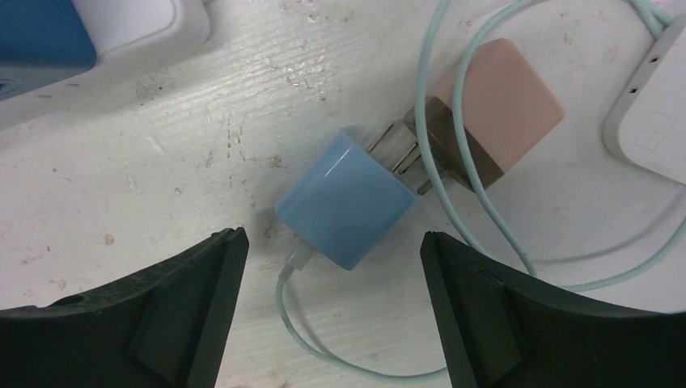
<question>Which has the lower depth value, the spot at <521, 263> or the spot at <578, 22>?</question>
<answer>the spot at <578, 22></answer>
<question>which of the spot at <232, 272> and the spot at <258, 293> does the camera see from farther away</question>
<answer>the spot at <258, 293></answer>
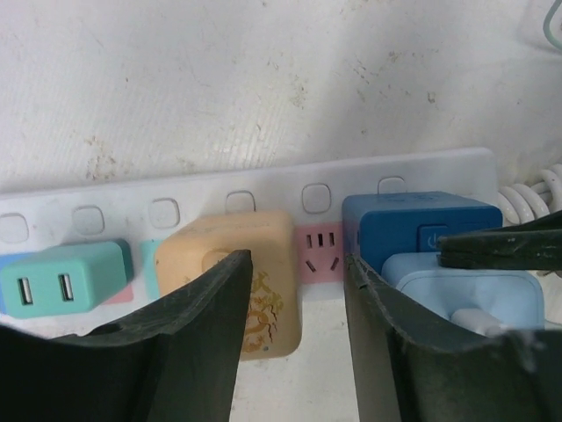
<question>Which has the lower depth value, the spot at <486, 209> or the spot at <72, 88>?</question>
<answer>the spot at <486, 209></answer>
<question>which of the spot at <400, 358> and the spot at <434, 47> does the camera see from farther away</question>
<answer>the spot at <434, 47></answer>
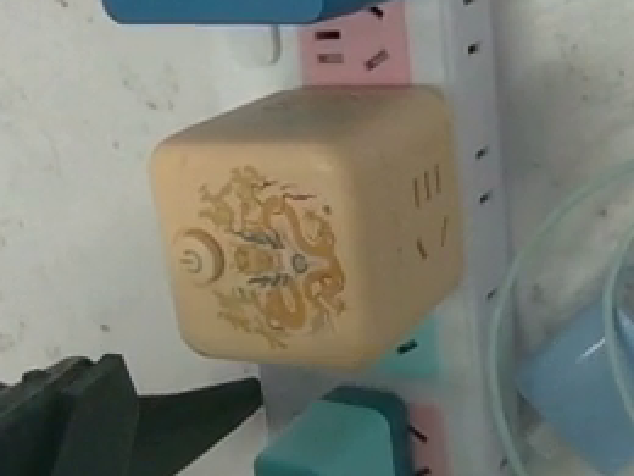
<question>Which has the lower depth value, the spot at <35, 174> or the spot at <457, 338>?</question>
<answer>the spot at <457, 338></answer>
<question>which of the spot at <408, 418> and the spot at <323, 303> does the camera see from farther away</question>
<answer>the spot at <408, 418></answer>
